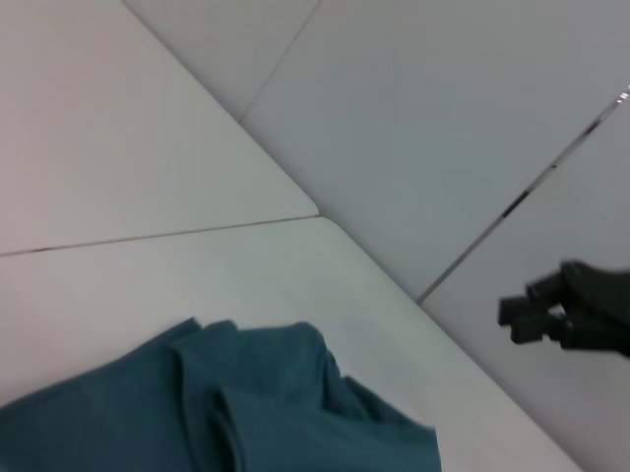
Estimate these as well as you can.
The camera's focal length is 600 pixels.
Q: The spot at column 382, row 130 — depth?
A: 80.2 centimetres.
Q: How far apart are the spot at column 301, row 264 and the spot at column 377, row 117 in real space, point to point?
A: The distance is about 24.8 centimetres.
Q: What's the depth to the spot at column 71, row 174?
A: It's 53.3 centimetres away.
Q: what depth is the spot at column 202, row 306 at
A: It's about 50.5 centimetres away.
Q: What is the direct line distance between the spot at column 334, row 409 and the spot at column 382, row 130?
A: Around 42.7 centimetres, point to point.
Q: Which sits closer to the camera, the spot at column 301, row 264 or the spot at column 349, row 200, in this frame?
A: That's the spot at column 301, row 264.
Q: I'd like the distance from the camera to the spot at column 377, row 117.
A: Maybe 80.3 centimetres.
